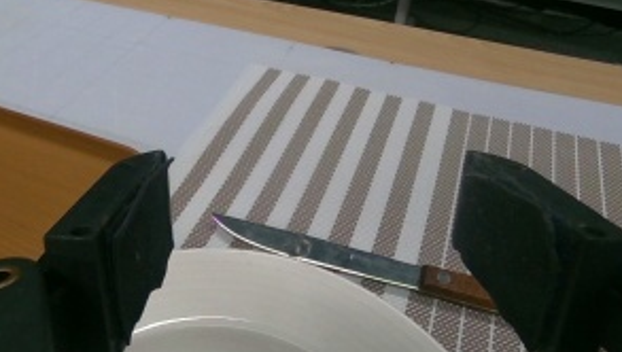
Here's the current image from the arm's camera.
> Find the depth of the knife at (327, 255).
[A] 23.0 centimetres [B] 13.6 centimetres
A
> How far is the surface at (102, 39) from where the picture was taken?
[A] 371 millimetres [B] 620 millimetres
A
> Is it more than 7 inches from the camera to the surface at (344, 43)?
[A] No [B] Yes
B
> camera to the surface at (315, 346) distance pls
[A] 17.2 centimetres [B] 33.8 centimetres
A
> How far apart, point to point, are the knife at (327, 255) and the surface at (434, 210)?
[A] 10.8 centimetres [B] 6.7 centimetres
B
